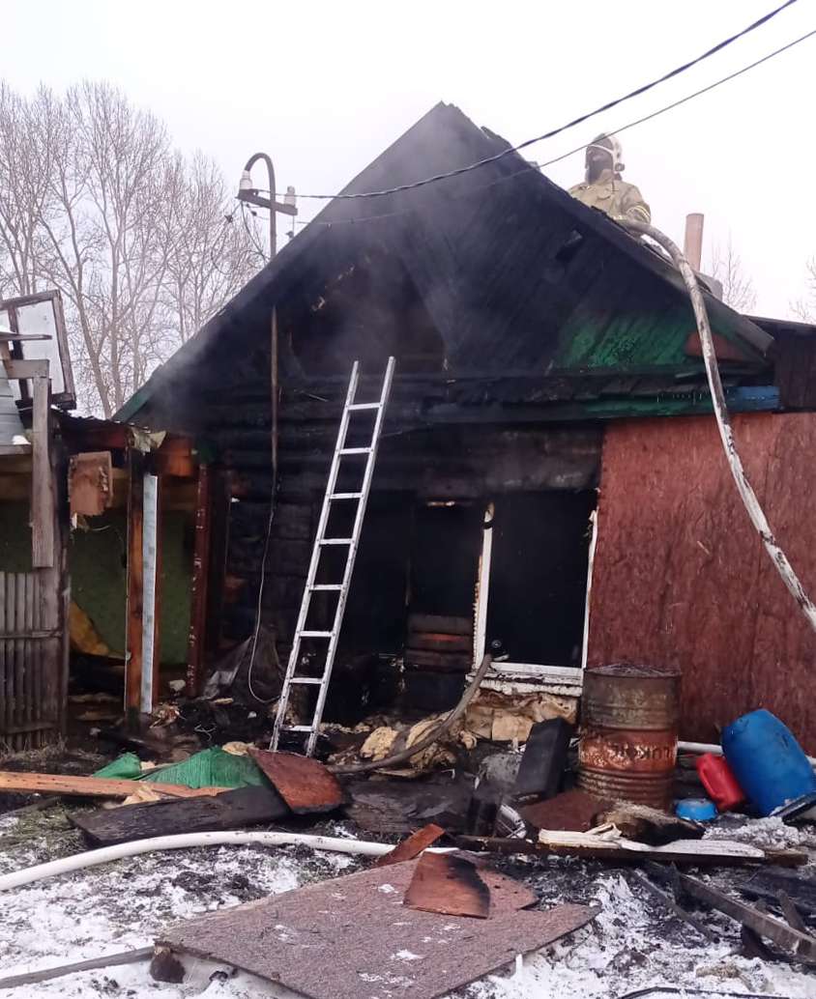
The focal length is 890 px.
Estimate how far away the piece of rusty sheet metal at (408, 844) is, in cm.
456.2
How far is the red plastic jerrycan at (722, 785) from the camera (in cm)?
539.1
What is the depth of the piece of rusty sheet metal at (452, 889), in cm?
394.1
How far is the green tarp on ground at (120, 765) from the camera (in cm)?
616.4
